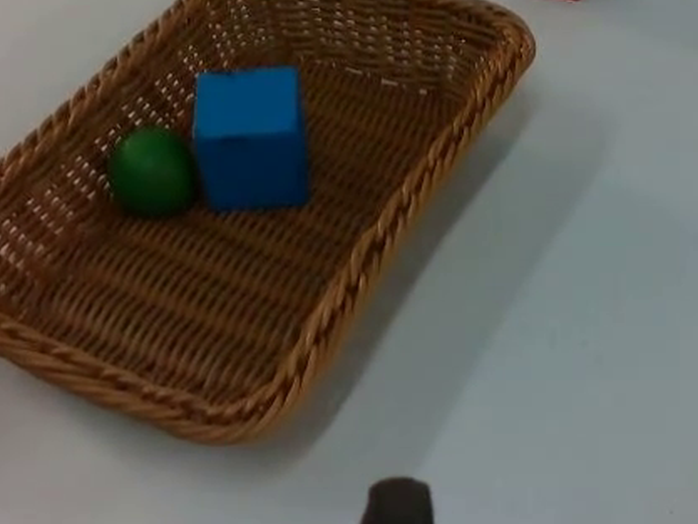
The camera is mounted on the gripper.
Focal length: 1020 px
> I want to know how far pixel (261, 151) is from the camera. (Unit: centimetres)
It's roughly 49.2cm from the lens.
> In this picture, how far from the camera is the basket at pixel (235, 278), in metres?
About 0.496m from the camera.
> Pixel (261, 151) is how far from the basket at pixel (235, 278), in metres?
0.063m or so.
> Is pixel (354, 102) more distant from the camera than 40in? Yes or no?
no
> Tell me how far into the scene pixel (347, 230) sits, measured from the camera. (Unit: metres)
0.514m, roughly.
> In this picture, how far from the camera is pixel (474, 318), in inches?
Depth: 19.3in.
